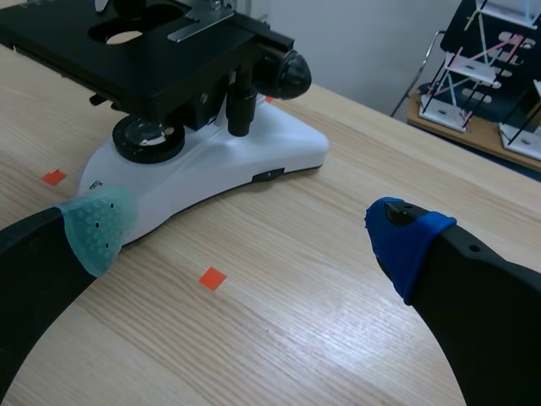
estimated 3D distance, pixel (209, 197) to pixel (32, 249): 11.7 inches.
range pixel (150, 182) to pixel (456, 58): 41.8 inches.
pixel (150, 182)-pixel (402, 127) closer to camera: Pixel (150, 182).
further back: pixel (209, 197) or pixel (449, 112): Pixel (449, 112).
